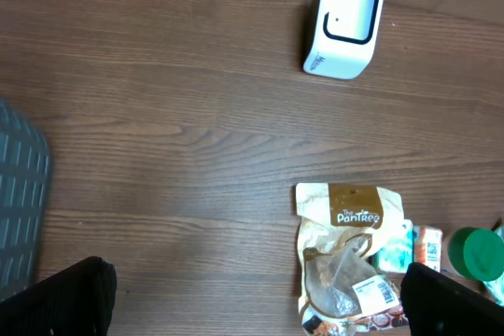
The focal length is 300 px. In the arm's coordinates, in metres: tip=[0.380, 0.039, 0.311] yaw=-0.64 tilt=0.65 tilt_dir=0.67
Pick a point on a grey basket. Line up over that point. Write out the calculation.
Grey basket: pixel (4, 158)
Spot straight below the gripper: (206, 233)
Offset right in the image ≈ -0.180 m
Offset up in the image ≈ 0.067 m
Image right, in the arm's axes = (cos(yaw), sin(yaw)) = (cos(-0.64), sin(-0.64)) = (0.802, -0.597)
Image up, in the arm's axes = (-sin(yaw), cos(yaw)) = (0.597, 0.802)
Move = offset right * image right + offset up * image up = -0.180 * (0.802, -0.597) + 0.067 * (0.597, 0.802) = (-0.104, 0.161) m
Goal = tip + move = (0.380, 0.039) + (-0.104, 0.161) = (0.276, 0.200) m
Distance to move = sqrt((-0.104)^2 + 0.161^2) = 0.192 m
Lined up before moving (within 0.02 m)? 0.192 >= 0.02, so no
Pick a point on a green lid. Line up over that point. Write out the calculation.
Green lid: pixel (476, 246)
Spot straight below the gripper: (206, 233)
Offset right in the image ≈ 0.333 m
Offset up in the image ≈ -0.012 m
Image right, in the arm's axes = (cos(yaw), sin(yaw)) = (cos(-0.64), sin(-0.64)) = (0.802, -0.597)
Image up, in the arm's axes = (-sin(yaw), cos(yaw)) = (0.597, 0.802)
Move = offset right * image right + offset up * image up = 0.333 * (0.802, -0.597) + (-0.012) * (0.597, 0.802) = (0.260, -0.208) m
Goal = tip + move = (0.380, 0.039) + (0.260, -0.208) = (0.640, -0.169) m
Distance to move = sqrt(0.260^2 + (-0.208)^2) = 0.333 m
Lined up before moving (within 0.02 m)? 0.333 >= 0.02, so no
